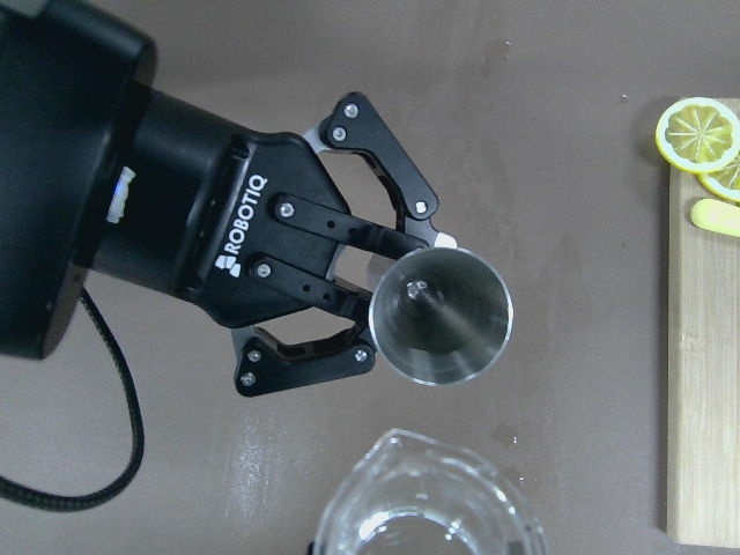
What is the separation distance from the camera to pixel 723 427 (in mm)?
383

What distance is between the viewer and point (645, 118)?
42.2 cm

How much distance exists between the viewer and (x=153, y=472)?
43.4cm

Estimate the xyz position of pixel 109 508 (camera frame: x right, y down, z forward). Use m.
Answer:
(-0.214, 0.190, 0.435)

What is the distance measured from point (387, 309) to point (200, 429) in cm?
30.5

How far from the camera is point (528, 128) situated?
43.0cm

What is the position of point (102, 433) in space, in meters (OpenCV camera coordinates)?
(-0.222, 0.130, 0.440)

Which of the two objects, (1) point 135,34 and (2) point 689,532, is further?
(2) point 689,532

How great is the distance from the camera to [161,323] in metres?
0.444

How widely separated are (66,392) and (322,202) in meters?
0.371

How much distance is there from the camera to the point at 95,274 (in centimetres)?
45.3

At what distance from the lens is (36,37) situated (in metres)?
0.115

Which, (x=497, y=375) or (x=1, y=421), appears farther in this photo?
(x=1, y=421)

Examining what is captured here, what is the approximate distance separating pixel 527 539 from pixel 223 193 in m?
0.361

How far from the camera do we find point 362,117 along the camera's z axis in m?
0.191

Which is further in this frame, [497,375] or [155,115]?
[497,375]

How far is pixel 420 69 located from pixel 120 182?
0.337 meters

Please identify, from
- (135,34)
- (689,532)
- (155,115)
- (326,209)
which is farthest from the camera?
(689,532)

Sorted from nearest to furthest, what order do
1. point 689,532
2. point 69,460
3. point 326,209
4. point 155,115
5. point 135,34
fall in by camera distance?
point 135,34, point 155,115, point 326,209, point 689,532, point 69,460

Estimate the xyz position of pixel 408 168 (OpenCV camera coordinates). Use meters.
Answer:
(0.014, -0.040, 0.197)

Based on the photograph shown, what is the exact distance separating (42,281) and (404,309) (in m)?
0.130

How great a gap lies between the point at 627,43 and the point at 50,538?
618 mm

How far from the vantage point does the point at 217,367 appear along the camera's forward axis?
0.437 metres
